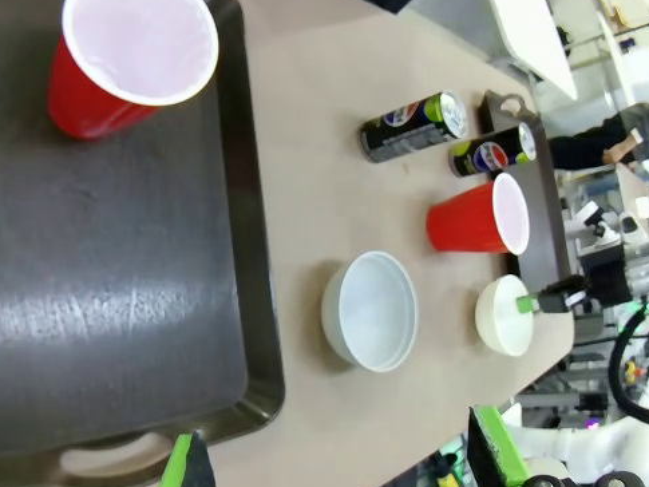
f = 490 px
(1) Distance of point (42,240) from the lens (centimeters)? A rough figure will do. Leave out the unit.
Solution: 28
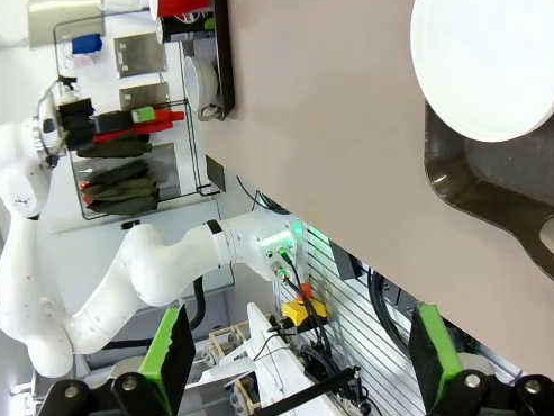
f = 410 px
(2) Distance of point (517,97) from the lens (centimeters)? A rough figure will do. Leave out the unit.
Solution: 18
